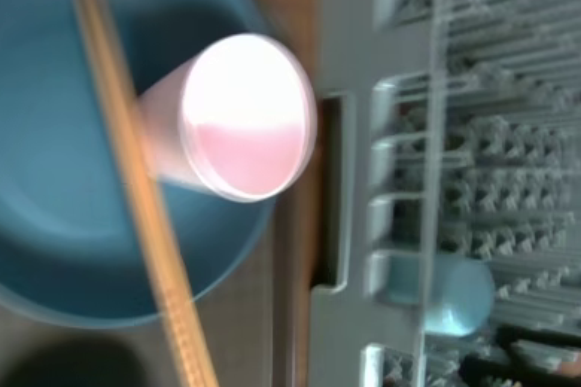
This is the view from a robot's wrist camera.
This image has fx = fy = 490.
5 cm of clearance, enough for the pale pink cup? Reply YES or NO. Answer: NO.
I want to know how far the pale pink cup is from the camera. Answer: 23.8 cm.
